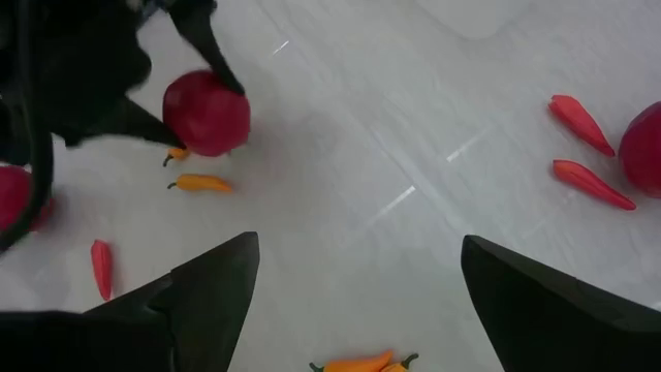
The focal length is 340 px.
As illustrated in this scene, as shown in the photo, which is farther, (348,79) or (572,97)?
(348,79)

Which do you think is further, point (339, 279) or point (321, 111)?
point (321, 111)

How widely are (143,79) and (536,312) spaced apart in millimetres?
180

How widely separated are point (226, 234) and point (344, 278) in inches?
4.45

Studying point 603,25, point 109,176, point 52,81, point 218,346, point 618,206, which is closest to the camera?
point 218,346

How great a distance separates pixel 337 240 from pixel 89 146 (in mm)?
294

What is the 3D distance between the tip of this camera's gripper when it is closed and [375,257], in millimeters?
162

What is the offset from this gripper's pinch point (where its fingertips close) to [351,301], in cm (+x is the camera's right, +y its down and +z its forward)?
(0.4, 7.0, 15.3)

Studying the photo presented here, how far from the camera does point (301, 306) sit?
27.0cm

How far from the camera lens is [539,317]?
0.073 meters

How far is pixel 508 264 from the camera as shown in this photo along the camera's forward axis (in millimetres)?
84

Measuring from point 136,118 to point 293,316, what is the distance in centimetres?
18.8

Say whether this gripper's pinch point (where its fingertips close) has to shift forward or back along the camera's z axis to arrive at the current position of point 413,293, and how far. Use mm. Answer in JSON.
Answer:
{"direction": "forward", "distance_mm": 144}

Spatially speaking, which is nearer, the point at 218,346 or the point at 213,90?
the point at 218,346

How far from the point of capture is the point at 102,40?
138mm

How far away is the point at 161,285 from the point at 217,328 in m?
0.017

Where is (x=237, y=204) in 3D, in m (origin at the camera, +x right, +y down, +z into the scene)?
(-0.087, 0.014, 0.303)

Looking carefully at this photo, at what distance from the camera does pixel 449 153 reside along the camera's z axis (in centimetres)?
26.9

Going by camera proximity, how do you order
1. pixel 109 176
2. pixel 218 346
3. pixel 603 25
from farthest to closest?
pixel 109 176
pixel 603 25
pixel 218 346

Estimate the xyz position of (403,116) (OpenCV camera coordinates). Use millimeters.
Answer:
(59, -61, 285)

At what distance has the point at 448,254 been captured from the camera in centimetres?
25.3

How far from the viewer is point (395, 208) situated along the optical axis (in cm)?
27.0

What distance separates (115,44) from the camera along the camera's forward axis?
0.141 meters

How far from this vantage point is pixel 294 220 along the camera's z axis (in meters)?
0.287

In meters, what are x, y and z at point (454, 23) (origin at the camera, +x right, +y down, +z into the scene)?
(0.107, -0.145, 0.292)

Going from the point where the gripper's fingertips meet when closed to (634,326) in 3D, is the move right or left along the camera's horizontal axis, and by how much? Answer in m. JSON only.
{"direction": "right", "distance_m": 0.040}

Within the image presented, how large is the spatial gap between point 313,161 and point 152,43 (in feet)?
0.794
